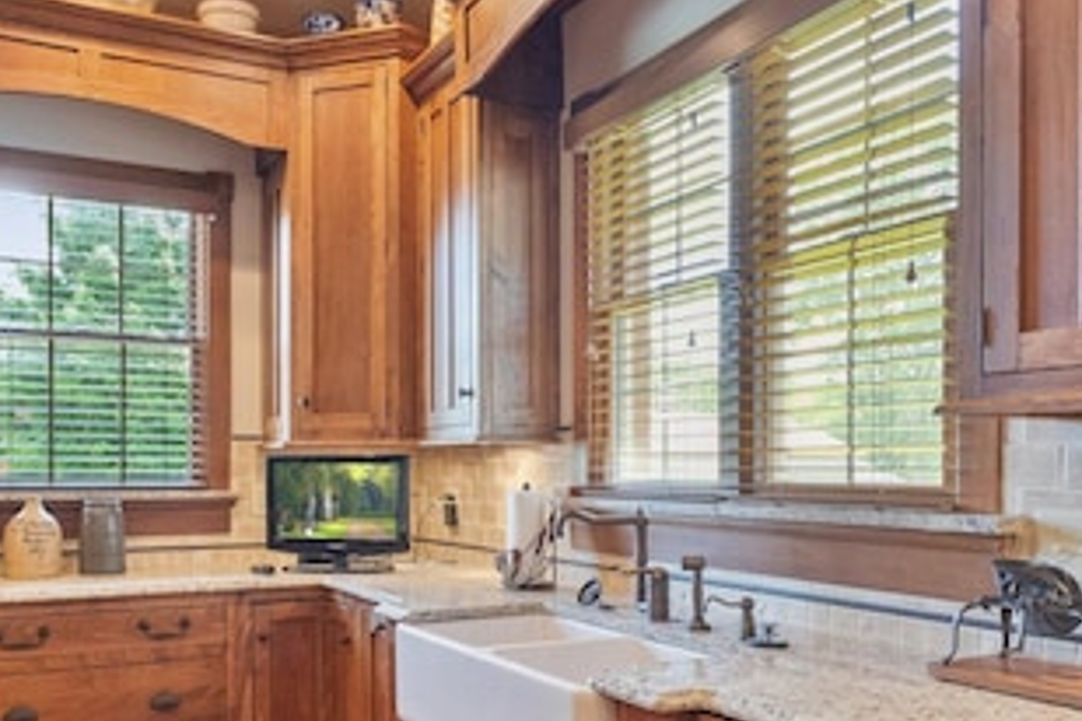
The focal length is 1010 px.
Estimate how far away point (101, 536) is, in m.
3.520
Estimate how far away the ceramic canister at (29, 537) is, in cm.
338.7
